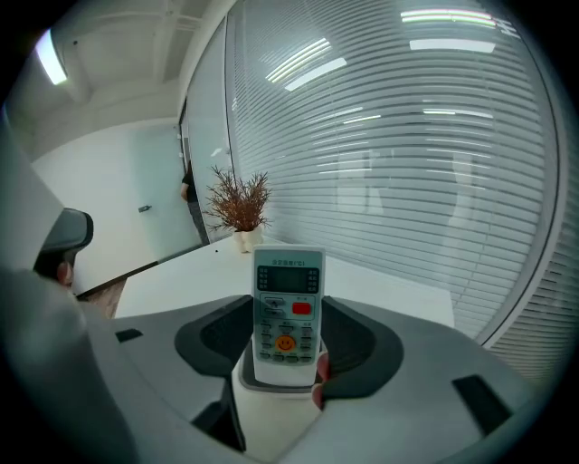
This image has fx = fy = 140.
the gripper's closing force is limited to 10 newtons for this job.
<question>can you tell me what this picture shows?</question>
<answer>a gripper's jaws are around a white remote control with a small screen, with a white table, a vase of reddish-brown branches and a wall with blinds in the background.</answer>
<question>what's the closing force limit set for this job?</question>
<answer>the closing force is limited to 10 newtons.</answer>
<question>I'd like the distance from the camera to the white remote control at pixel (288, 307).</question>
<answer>Approximately 4 inches.</answer>
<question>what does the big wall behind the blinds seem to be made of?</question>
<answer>it looks like it's made of glass.</answer>
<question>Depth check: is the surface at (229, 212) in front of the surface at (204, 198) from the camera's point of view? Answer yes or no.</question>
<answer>yes</answer>
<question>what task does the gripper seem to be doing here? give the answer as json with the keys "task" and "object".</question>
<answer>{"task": "gripping or handling an object", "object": "remote control"}</answer>
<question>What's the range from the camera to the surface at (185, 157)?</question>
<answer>It's roughly 70 inches from the lens.</answer>
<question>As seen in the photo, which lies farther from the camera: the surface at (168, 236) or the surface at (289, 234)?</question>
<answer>Looks like the surface at (168, 236).</answer>
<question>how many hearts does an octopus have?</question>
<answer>an octopus has three hearts.</answer>
